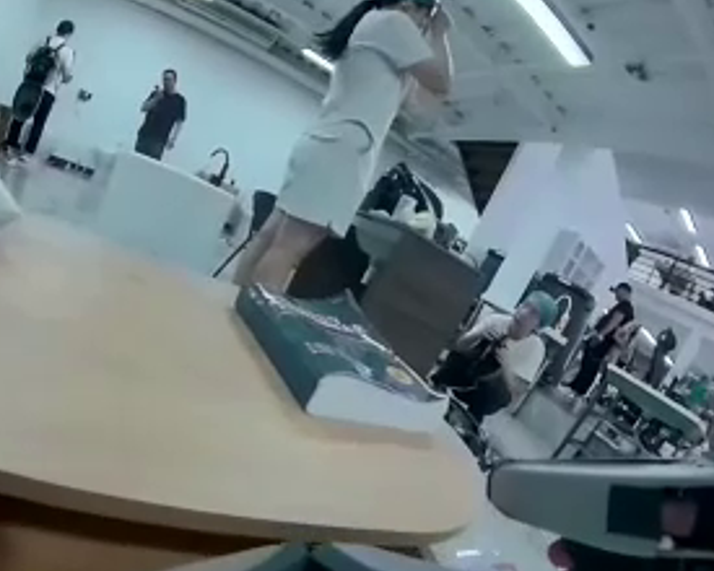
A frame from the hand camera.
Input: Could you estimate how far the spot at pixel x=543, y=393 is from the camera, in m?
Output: 3.230m or so.
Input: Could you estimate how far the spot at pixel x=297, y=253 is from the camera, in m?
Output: 1.369m or so.
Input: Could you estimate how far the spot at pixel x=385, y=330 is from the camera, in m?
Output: 1.525m or so.
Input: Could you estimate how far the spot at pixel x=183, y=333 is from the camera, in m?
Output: 0.355m or so.
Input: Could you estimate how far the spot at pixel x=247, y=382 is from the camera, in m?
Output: 0.323m or so.
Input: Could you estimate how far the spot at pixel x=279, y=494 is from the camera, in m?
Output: 0.205m or so.
